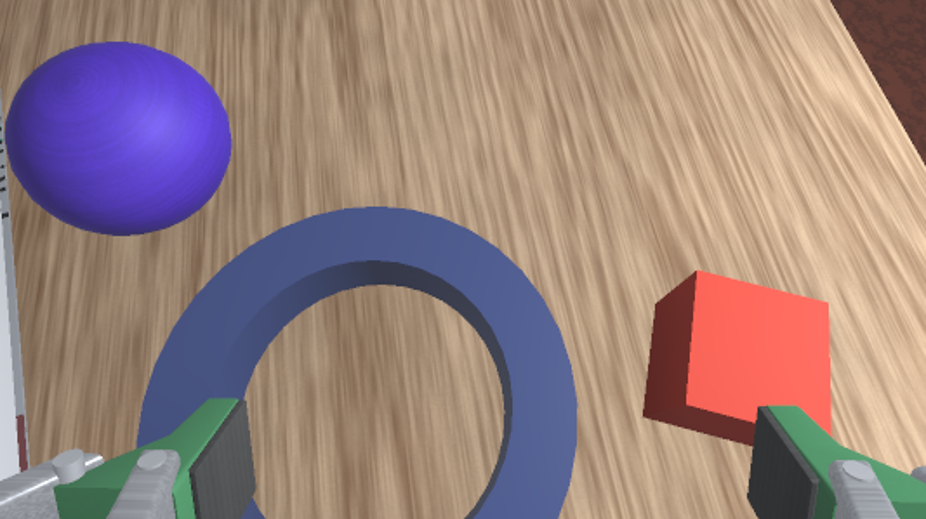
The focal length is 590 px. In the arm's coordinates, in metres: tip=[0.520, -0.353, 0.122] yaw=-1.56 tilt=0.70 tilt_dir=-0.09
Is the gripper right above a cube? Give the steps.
Cube: at (735, 356)
Spot straight below the gripper: (485, 454)
Offset right in the picture ≈ 0.061 m
Offset up in the picture ≈ 0.022 m
Picture right, in the arm's axes = (cos(yaw), sin(yaw)) = (cos(-1.56), sin(-1.56)) = (0.011, -1.000)
Picture up, in the arm's axes = (-sin(yaw), cos(yaw)) = (1.000, 0.011)
Move = offset right × picture right + offset up × picture up = 0.061 × (0.011, -1.000) + 0.022 × (1.000, 0.011) = (0.023, -0.061) m
Goal = tip + move = (0.520, -0.353) + (0.023, -0.061) = (0.543, -0.414) m
Length of the move = √(0.023² + (-0.061)²) = 0.065 m
Lined up (within 0.02 m)? 0.065 ≥ 0.02, so no
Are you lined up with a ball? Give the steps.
Ball: at (119, 137)
Spot straight below the gripper: (485, 454)
Offset right in the picture ≈ -0.096 m
Offset up in the picture ≈ 0.070 m
Picture right, in the arm's axes = (cos(yaw), sin(yaw)) = (cos(-1.56), sin(-1.56)) = (0.011, -1.000)
Picture up, in the arm's axes = (-sin(yaw), cos(yaw)) = (1.000, 0.011)
Move = offset right × picture right + offset up × picture up = -0.096 × (0.011, -1.000) + 0.070 × (1.000, 0.011) = (0.069, 0.097) m
Goal = tip + move = (0.520, -0.353) + (0.069, 0.097) = (0.589, -0.256) m
Length of the move = √(0.069² + 0.097²) = 0.119 m
Lined up (within 0.02 m)? 0.119 ≥ 0.02, so no
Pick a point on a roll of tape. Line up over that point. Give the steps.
Roll of tape: at (440, 271)
Spot straight below the gripper: (485, 454)
Offset right in the picture ≈ -0.015 m
Offset up in the picture ≈ 0.046 m
Picture right, in the arm's axes = (cos(yaw), sin(yaw)) = (cos(-1.56), sin(-1.56)) = (0.011, -1.000)
Picture up, in the arm's axes = (-sin(yaw), cos(yaw)) = (1.000, 0.011)
Move = offset right × picture right + offset up × picture up = -0.015 × (0.011, -1.000) + 0.046 × (1.000, 0.011) = (0.046, 0.016) m
Goal = tip + move = (0.520, -0.353) + (0.046, 0.016) = (0.566, -0.337) m
Length of the move = √(0.046² + 0.016²) = 0.049 m
Lined up already (within 0.02 m)? 0.049 ≥ 0.02, so no
